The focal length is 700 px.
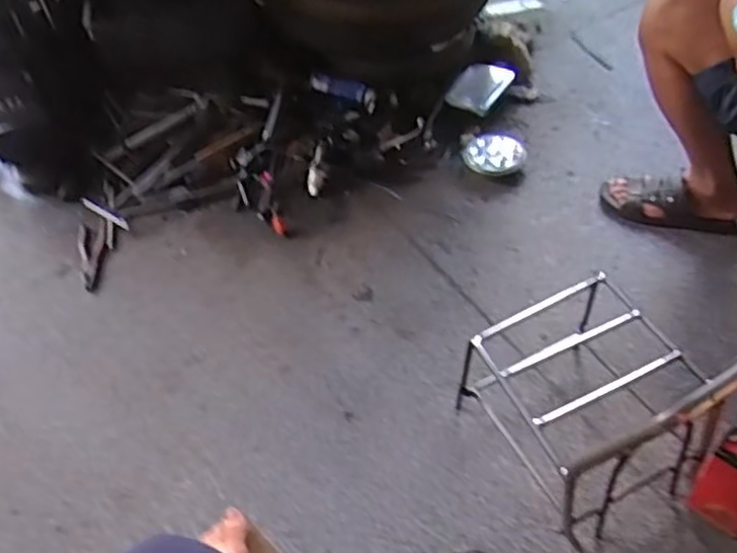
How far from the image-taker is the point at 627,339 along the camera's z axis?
1.182 m

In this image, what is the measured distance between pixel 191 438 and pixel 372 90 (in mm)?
839

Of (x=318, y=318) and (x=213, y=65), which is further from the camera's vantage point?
(x=213, y=65)

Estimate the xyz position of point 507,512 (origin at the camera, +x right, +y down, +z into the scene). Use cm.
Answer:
(20.4, 34.6, 101.8)

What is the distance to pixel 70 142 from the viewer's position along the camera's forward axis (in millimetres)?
1633

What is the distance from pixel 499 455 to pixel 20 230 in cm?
113.4

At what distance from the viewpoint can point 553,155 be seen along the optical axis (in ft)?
4.808

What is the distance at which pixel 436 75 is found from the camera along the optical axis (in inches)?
61.34

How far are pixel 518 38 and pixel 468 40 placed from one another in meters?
0.140

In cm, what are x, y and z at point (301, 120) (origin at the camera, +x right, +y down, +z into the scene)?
(-14.9, -34.7, 154.8)

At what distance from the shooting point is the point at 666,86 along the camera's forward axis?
3.639ft

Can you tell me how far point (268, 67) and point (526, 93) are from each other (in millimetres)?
615

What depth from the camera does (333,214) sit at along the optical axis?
1.459 metres

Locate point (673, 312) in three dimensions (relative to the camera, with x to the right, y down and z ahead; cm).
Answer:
(52.8, 6.2, 120.3)

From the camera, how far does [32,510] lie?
43.97 inches

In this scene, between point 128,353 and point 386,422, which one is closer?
point 386,422

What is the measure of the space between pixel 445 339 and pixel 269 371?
1.032ft

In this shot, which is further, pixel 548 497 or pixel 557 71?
pixel 557 71

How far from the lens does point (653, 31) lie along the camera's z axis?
3.515 ft

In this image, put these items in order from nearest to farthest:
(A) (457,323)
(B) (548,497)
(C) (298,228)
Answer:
(B) (548,497) < (A) (457,323) < (C) (298,228)

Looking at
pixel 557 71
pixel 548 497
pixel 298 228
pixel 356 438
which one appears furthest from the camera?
pixel 557 71

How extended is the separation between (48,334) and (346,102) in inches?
30.86

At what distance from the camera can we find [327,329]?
49.45 inches
